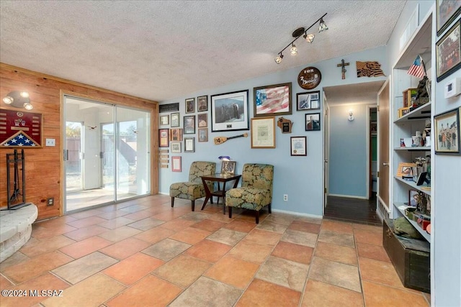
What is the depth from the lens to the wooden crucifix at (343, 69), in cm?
335.9
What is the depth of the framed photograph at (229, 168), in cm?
436.3
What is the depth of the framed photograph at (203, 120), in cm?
479.7
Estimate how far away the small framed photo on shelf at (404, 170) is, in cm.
241.0
